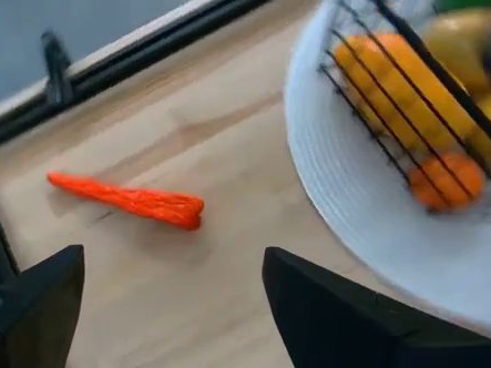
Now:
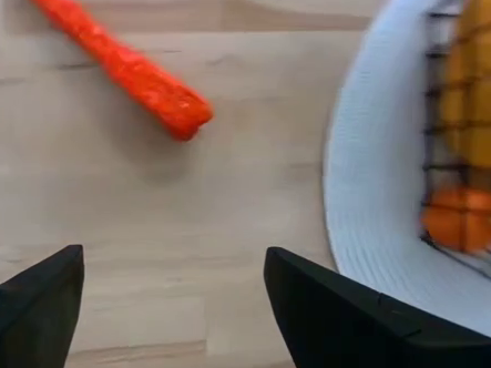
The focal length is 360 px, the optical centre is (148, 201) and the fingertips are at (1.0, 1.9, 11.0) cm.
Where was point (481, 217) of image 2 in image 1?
[449, 176]
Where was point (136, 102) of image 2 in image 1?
[152, 219]
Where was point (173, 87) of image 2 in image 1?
[169, 198]
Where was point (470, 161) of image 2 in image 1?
[404, 145]
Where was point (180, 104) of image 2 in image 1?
[178, 207]
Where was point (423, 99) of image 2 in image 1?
[351, 119]
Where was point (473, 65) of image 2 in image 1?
[358, 89]
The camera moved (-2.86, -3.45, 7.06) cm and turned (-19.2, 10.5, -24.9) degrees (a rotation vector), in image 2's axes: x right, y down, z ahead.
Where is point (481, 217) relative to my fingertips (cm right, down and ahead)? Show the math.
In image 1: (449, 176)
Lens distortion: small
With the camera's turn undone = (449, 176) rotated by (19.2, -10.5, 24.9) degrees = (366, 170)
Shift in x = 366 - 481 = -115 px
Pixels from centre = 366 - 148 = 218 px
Depth = (focal length · move right - pixels from centre · move ahead) / shift = (360 · (-2.86) - 218 · 7.06) / (-115) = (-1029.6 - 1539.08) / (-115) = -2568.68 / (-115) = 22.3 cm
Right of the camera ≈ 20.9 cm
Down from the camera ≈ 1.0 cm
From the fingertips = (right, down, depth) - fingertips = (20.9, 1.0, 22.3) - (1.0, 1.9, 11.0) = (19.9, -0.9, 11.3) cm
If I closed now, would that point be between the fingertips? no
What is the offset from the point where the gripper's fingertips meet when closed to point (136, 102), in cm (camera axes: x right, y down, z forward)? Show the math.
In image 1: (152, 219)
Lens distortion: small
With the camera's turn undone = (152, 219) rotated by (19.2, -10.5, 24.9) degrees = (104, 84)
Shift in x = 104 - 136 = -32 px
Pixels from centre = 104 - 148 = -44 px
Depth = (focal length · move right - pixels from centre · move ahead) / shift = (360 · (-2.86) - (-44) · 7.06) / (-32) = (-1029.6 - (-310.64)) / (-32) = -718.96 / (-32) = 22.5 cm
Right of the camera = (x - centre x) · depth / focal length = (136 - 148) · 22.5 / 360 = -0.8 cm
Down from the camera = (y - centre y) · depth / focal length = (102 - 201) · 22.5 / 360 = -6.2 cm
From the fingertips = (right, down, depth) - fingertips = (-0.8, -6.2, 22.5) - (1.0, 1.9, 11.0) = (-1.8, -8.1, 11.5) cm
If I closed now, would that point be between the fingertips? no
